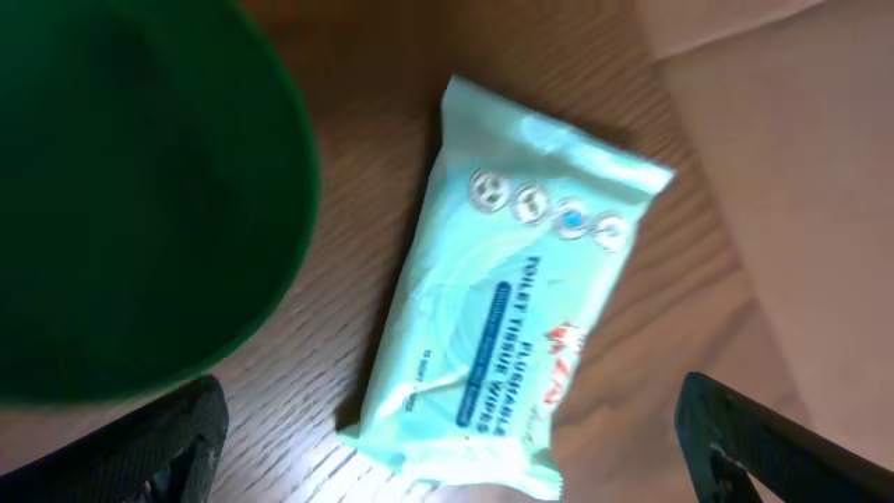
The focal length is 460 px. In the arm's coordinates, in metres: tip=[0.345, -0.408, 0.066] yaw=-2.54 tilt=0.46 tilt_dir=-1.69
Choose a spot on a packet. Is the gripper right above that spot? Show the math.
Packet: pixel (538, 194)
Spot straight below the gripper: (387, 336)
Offset right in the picture ≈ 0.051 m
Offset up in the picture ≈ 0.048 m
Picture right, in the arm's axes = (cos(yaw), sin(yaw)) = (cos(-2.54), sin(-2.54)) = (-0.824, -0.566)
Picture up, in the arm's axes = (-sin(yaw), cos(yaw)) = (0.566, -0.824)
Move = offset right × picture right + offset up × picture up = 0.051 × (-0.824, -0.566) + 0.048 × (0.566, -0.824) = (-0.015, -0.068) m
Target = tip + move = (0.345, -0.408) + (-0.015, -0.068) = (0.330, -0.476) m
Length of the move = √((-0.015)² + (-0.068)²) = 0.070 m
Lined up (within 0.02 m)? 0.070 ≥ 0.02, so no
